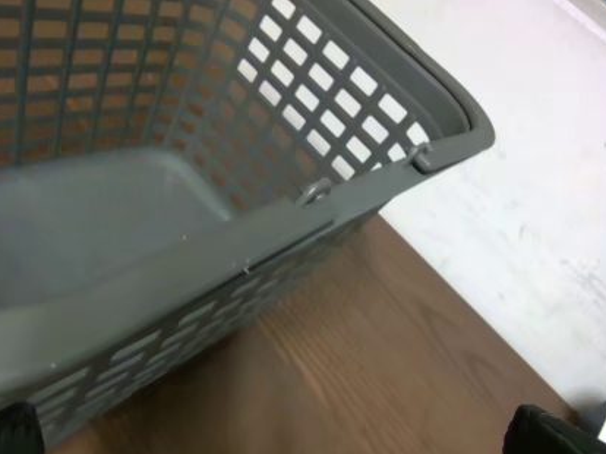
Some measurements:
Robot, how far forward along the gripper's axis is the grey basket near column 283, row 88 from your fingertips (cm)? about 39.9cm
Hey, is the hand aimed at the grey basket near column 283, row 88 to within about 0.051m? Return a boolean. true
